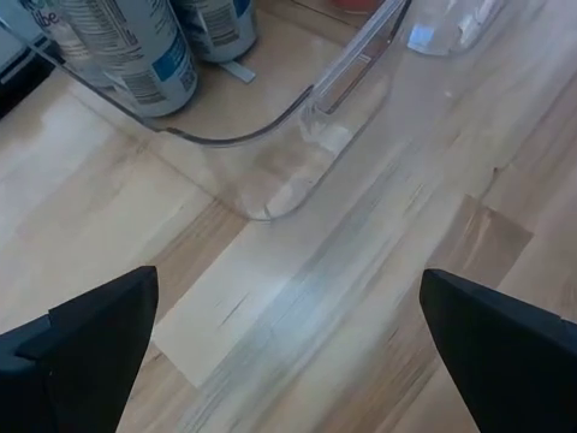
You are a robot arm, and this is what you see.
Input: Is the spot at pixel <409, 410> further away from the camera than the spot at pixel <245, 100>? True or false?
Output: False.
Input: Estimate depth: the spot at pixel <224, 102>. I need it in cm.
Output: 28.3 cm.
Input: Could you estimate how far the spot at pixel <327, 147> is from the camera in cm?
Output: 26.1 cm.
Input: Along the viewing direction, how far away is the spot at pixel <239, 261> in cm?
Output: 23.6 cm.
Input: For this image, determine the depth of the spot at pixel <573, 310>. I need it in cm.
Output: 21.1 cm.
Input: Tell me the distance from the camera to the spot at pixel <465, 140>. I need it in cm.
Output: 25.4 cm.
